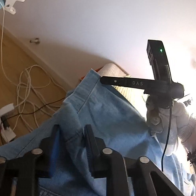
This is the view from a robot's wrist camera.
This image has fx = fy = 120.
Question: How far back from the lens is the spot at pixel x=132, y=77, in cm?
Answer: Its depth is about 65.1 cm.

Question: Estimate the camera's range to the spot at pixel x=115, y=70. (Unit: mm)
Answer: Estimated at 484 mm.

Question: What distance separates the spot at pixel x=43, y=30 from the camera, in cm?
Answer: It's 60.4 cm away.

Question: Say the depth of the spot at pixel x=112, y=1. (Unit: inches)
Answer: That's 18.0 in.

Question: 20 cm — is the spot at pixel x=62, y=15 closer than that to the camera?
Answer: No

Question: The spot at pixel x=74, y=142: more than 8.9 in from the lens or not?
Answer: No

